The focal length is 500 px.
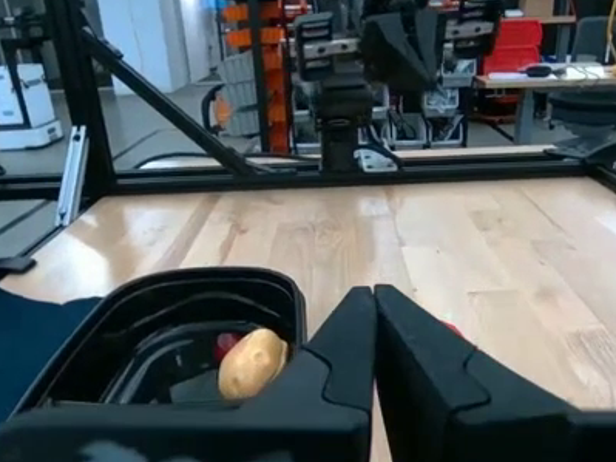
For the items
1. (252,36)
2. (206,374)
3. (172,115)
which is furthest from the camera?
(252,36)

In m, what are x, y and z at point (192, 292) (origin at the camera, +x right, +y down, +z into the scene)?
(-0.093, 0.049, 0.405)

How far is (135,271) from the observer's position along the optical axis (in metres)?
0.509

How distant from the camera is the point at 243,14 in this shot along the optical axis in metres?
2.438

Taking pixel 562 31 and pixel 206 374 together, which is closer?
pixel 206 374

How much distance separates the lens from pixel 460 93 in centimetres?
205.9

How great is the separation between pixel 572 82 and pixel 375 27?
6.354 feet

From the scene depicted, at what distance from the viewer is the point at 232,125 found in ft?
9.286

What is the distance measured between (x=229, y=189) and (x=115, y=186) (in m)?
0.166

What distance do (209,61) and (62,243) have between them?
465.0 centimetres

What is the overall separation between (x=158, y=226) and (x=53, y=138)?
3.498 metres

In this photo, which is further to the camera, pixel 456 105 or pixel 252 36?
pixel 252 36

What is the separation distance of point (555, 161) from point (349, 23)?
1.404 ft

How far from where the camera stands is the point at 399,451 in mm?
82

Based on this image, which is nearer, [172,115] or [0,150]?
[172,115]

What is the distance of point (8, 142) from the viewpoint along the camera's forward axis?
359.1cm

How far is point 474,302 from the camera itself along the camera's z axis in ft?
1.403

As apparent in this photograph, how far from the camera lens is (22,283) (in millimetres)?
497

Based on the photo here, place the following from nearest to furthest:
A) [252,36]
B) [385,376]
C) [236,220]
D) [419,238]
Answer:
[385,376] → [419,238] → [236,220] → [252,36]

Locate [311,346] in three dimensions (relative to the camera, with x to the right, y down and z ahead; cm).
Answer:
(0.0, 1.7, 7.5)

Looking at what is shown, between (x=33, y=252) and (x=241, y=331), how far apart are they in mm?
314

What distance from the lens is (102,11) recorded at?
4.536 m

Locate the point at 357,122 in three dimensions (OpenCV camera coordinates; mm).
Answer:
(69, -151, 697)
